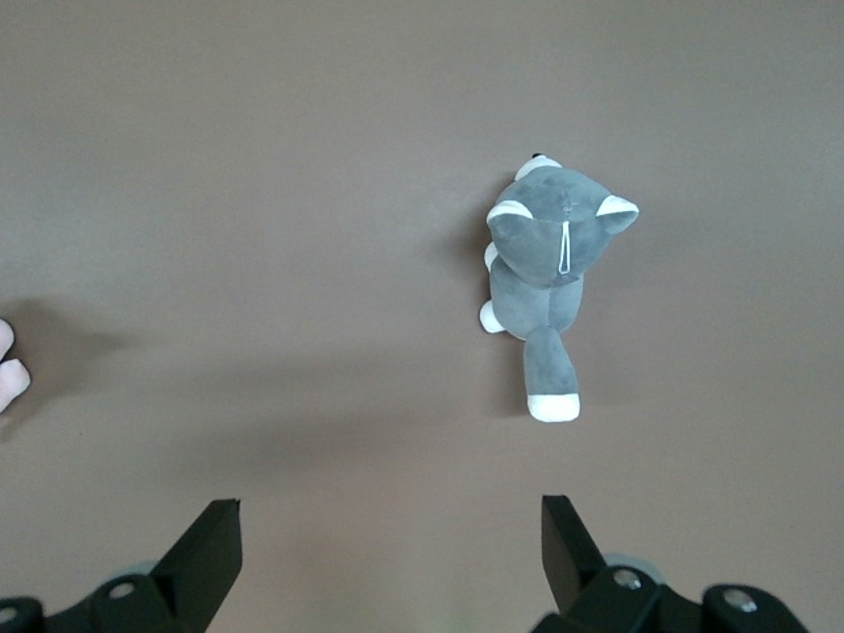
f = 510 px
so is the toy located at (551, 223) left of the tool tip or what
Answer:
No.
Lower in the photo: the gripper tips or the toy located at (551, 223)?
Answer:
The gripper tips.
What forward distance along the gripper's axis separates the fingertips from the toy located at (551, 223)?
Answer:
309 millimeters.
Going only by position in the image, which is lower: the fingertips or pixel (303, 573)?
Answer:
Pixel (303, 573).
